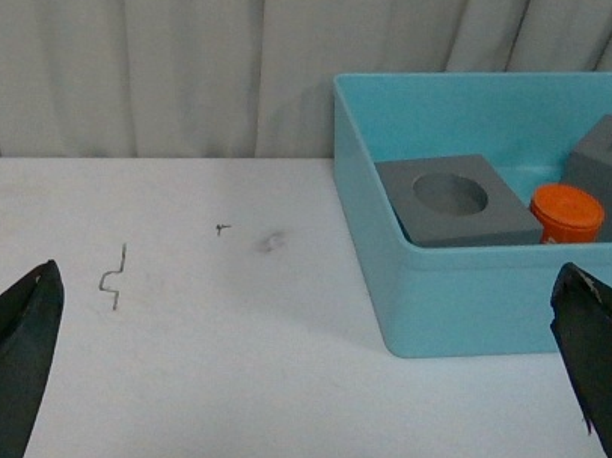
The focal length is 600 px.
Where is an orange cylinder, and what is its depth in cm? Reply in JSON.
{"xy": [570, 216], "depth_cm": 39.7}
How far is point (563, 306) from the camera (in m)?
0.098
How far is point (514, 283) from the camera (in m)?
0.356
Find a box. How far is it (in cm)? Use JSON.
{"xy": [446, 300], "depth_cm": 36.2}
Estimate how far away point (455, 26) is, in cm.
52.8
